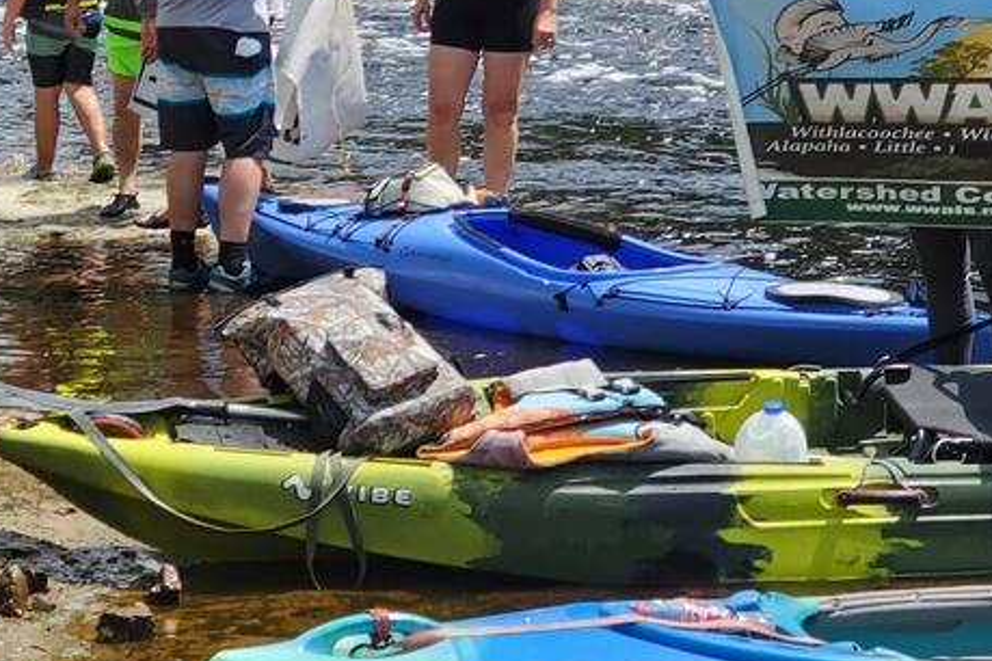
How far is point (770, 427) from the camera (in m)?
6.02
